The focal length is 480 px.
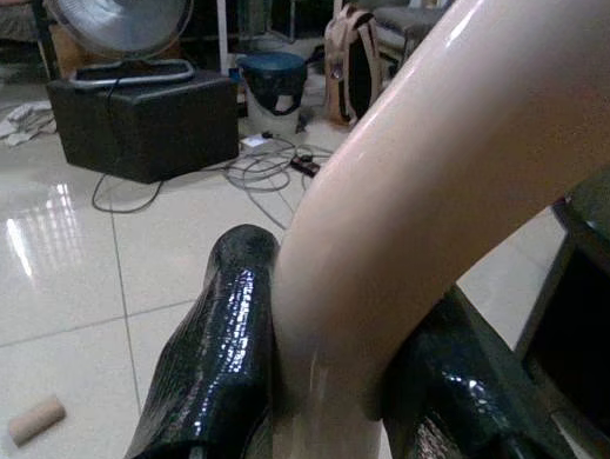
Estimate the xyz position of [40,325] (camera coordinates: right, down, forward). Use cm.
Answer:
(-56.9, 20.6, 100.7)

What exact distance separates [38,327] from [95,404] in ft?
0.84

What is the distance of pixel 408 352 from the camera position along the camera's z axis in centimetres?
6.5

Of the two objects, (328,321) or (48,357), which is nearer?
(328,321)

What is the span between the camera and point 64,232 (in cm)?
127.4

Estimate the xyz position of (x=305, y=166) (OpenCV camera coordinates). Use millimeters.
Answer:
(-1, -208, 1572)

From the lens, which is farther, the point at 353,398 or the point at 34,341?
the point at 34,341

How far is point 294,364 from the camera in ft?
0.23

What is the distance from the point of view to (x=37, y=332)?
3.253 feet

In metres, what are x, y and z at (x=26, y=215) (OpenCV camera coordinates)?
(-0.799, -0.039, 1.328)

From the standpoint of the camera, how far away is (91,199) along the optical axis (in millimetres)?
1407

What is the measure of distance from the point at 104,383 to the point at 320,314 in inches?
37.96

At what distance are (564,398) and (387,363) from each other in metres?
0.99

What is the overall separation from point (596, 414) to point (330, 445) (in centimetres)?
97.9

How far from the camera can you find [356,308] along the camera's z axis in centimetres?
6.3

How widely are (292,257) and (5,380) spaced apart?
1.05m

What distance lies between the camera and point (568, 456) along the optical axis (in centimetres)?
8.1

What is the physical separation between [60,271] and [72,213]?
0.26 meters

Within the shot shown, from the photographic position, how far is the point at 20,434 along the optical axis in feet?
2.62

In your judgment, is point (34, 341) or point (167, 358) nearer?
point (167, 358)

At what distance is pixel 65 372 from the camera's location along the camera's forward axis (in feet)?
3.01
